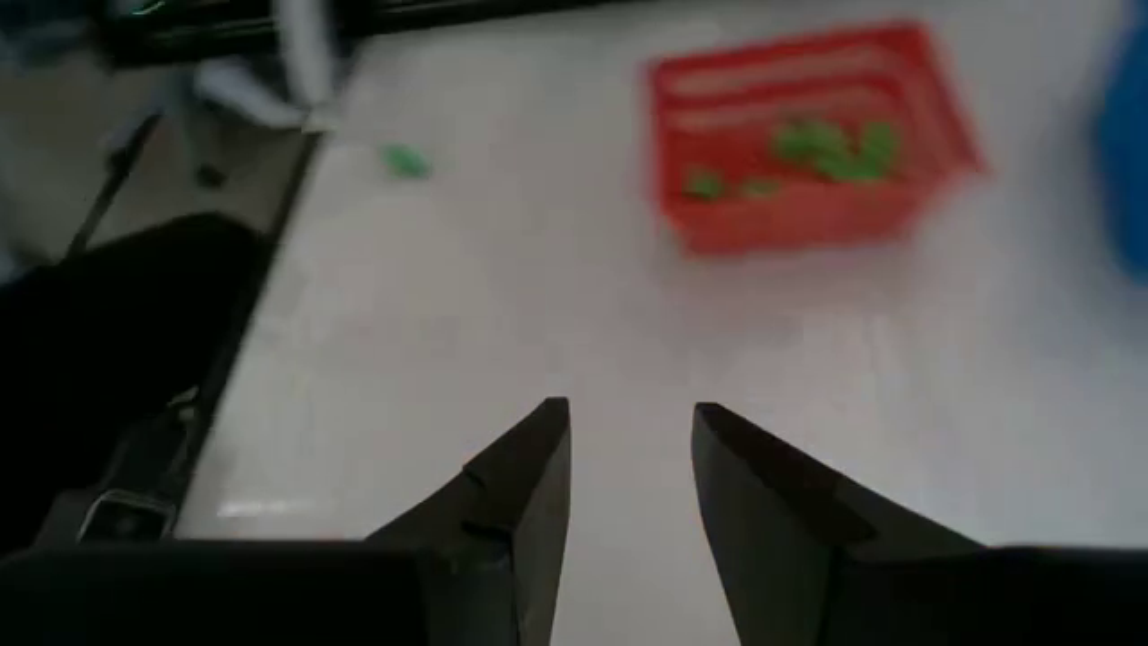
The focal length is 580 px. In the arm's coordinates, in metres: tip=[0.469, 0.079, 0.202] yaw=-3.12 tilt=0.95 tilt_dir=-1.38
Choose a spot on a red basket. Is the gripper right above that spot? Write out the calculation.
Red basket: at (817, 133)
Where the gripper would land: (688, 584)
Offset right in the picture ~ 0.102 m
Offset up in the picture ~ 0.242 m
Picture right, in the arm's axes = (cos(yaw), sin(yaw)) = (cos(-3.12), sin(-3.12)) = (-1.000, -0.022)
Picture up, in the arm's axes = (-sin(yaw), cos(yaw)) = (0.022, -1.000)
Move = offset right * picture right + offset up * picture up = 0.102 * (-1.000, -0.022) + 0.242 * (0.022, -1.000) = (-0.097, -0.244) m
Target = tip + move = (0.469, 0.079) + (-0.097, -0.244) = (0.372, -0.165) m
Length of the move = sqrt((-0.097)**2 + (-0.244)**2) = 0.263 m
Lined up (within 0.02 m)? 0.263 >= 0.02, so no
